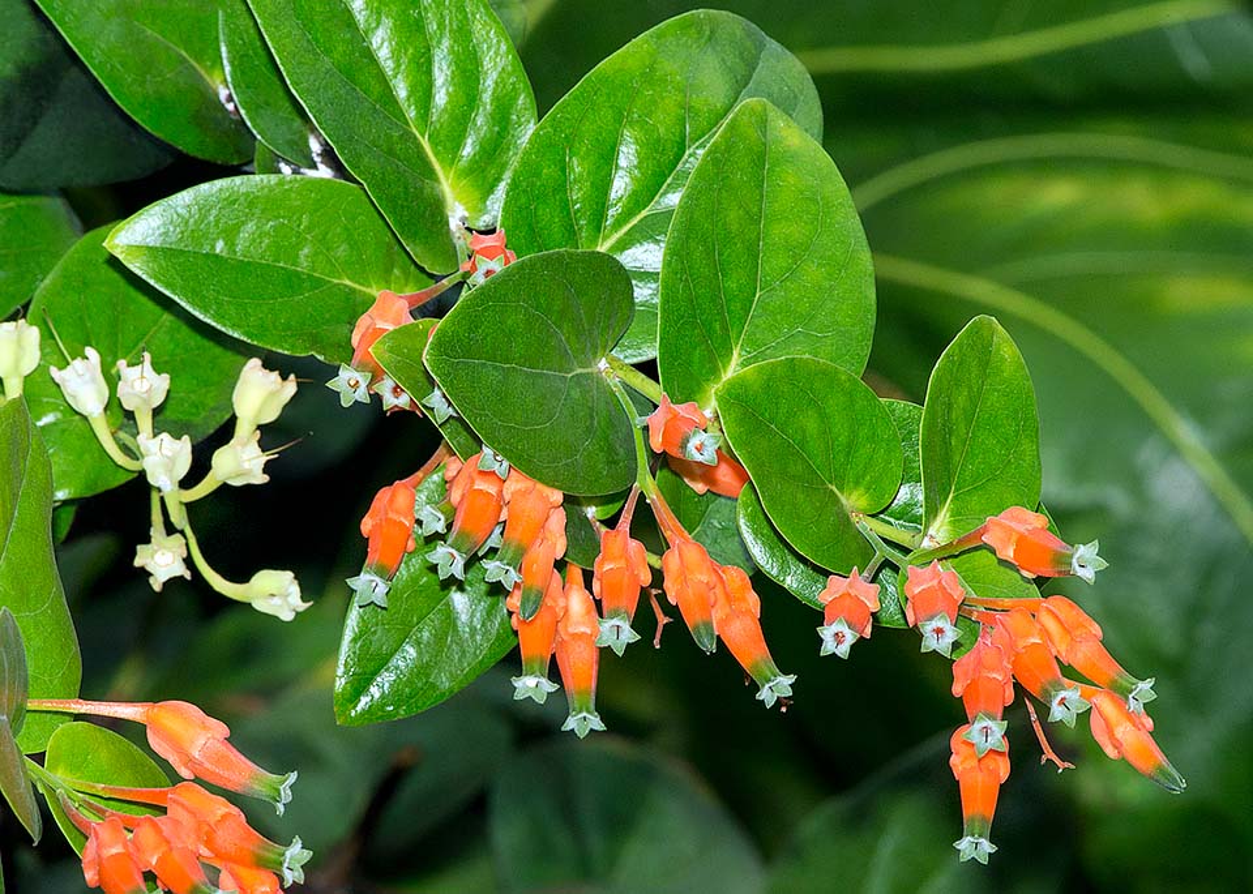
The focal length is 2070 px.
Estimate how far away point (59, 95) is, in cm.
31.9
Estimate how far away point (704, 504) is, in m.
0.292
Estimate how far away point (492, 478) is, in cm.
26.6
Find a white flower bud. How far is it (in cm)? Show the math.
Position in the image: (260, 396)
Endpoints: (238, 435), (273, 371)
Apparent size = sqrt((273 - 238)^2 + (435 - 371)^2) = 73 px
Real size ≈ 1.0 cm
Distance = focal length * real size / apparent size = 2070 * 1.0 / 73 = 28.4 cm
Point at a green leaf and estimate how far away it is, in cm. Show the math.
Position in the image: (645, 146)
Endpoints: (530, 253), (752, 26)
Apparent size = sqrt((752 - 530)^2 + (253 - 26)^2) = 318 px
Real size ≈ 4.5 cm
Distance = focal length * real size / apparent size = 2070 * 4.5 / 318 = 29.3 cm
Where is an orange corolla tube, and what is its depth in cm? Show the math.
Position in the image: (578, 654)
Endpoints: (574, 565), (582, 736)
Apparent size = sqrt((582 - 574)^2 + (736 - 565)^2) = 171 px
Real size ≈ 2.2 cm
Distance = focal length * real size / apparent size = 2070 * 2.2 / 171 = 26.6 cm
